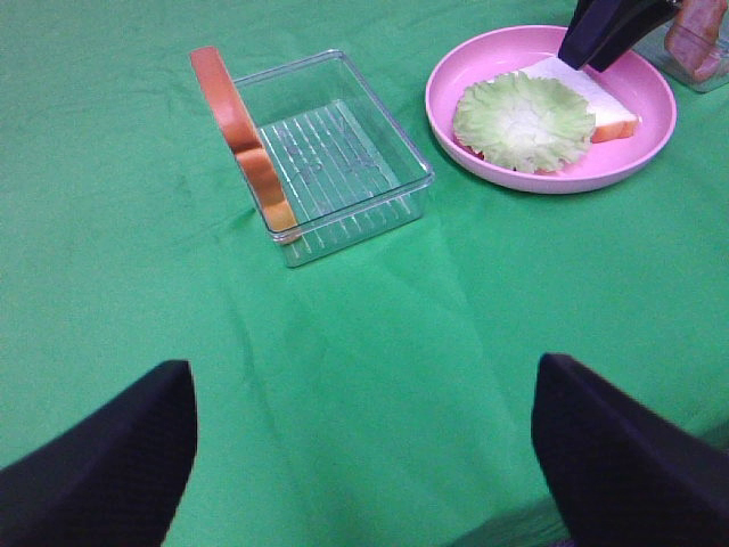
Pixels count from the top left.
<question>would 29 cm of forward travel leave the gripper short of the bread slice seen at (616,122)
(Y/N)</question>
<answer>Y</answer>
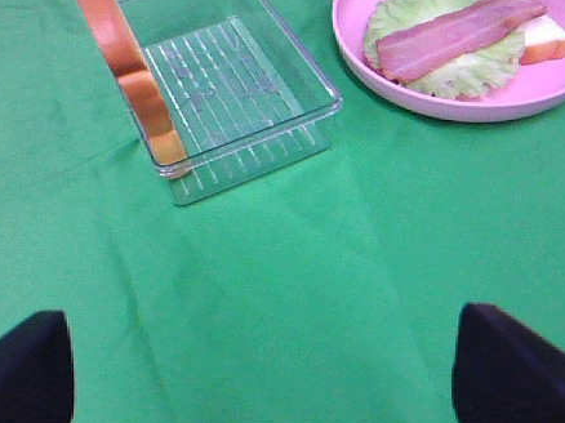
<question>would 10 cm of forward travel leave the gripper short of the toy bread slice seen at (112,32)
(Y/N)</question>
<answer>Y</answer>
